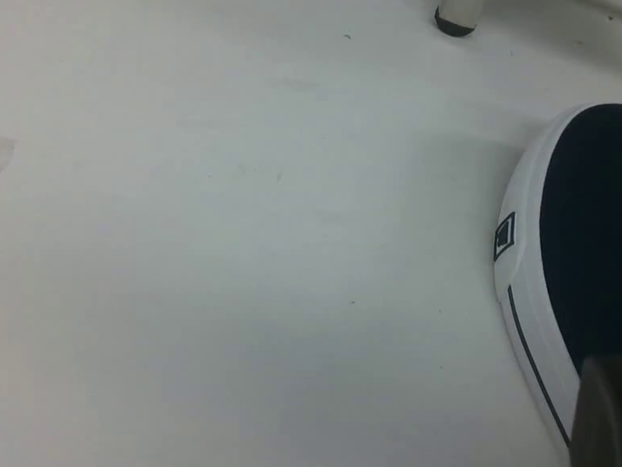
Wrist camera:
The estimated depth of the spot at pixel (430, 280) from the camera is 26.2 cm.
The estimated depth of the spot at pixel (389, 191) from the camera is 28.7 cm.
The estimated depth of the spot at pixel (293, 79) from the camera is 31.8 cm.
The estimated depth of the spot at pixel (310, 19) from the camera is 35.0 cm.
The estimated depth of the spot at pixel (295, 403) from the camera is 21.9 cm.
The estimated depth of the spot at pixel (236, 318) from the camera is 23.3 cm.
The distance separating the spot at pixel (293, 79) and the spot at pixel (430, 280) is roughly 11.3 cm.
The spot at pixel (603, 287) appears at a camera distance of 23.5 cm.
